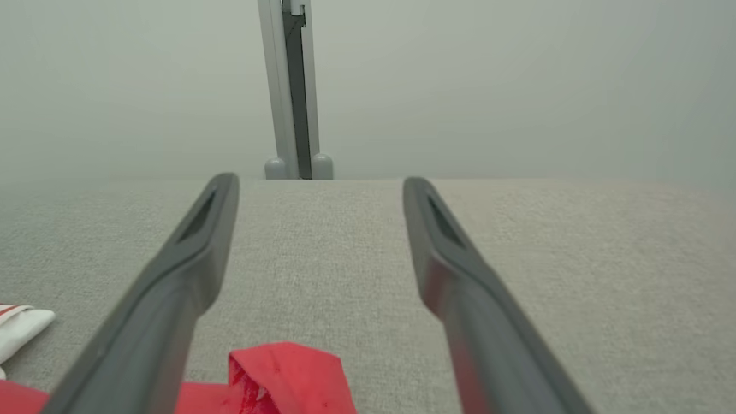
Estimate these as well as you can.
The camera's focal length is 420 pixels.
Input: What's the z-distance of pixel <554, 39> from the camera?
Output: approximately 650 millimeters
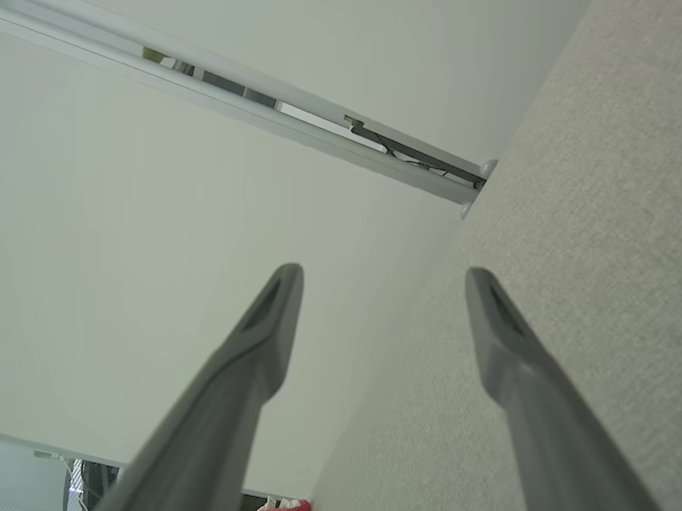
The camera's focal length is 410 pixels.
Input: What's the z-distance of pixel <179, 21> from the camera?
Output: approximately 633 millimeters
